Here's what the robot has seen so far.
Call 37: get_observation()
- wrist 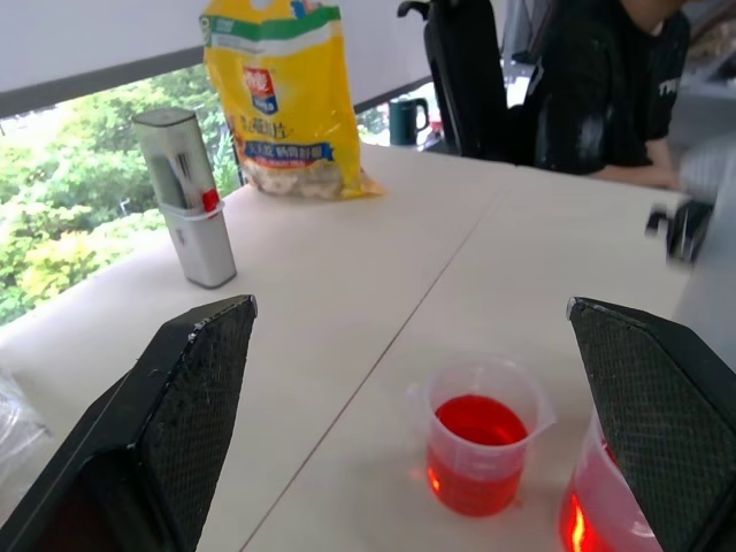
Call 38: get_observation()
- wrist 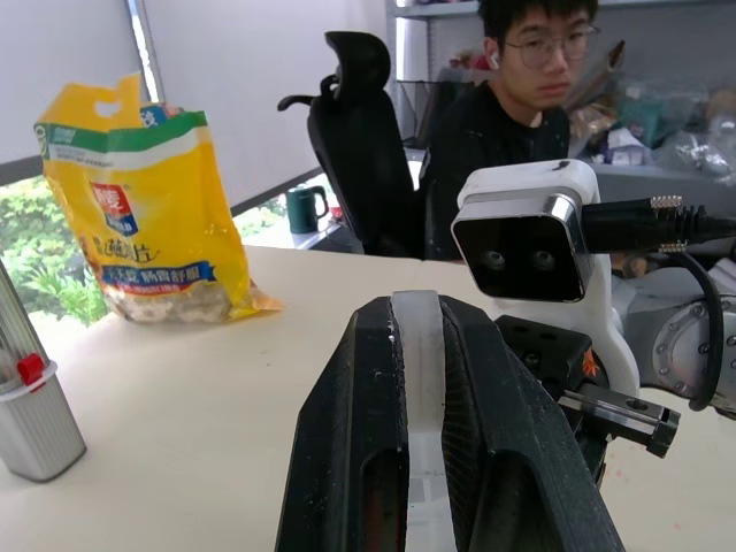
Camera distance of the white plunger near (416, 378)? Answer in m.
0.084 m.
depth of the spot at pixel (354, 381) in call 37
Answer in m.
0.401 m.
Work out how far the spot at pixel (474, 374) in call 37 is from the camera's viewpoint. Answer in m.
0.311 m.
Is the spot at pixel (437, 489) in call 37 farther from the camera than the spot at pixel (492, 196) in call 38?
Yes.
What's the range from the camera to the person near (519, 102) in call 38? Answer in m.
0.859 m.
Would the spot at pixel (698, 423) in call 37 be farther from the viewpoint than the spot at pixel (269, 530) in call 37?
No.
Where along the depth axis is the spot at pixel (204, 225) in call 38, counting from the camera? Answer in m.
0.512 m.
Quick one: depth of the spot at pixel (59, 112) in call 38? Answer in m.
0.487 m.
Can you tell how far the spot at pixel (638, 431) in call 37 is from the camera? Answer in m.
0.076 m.
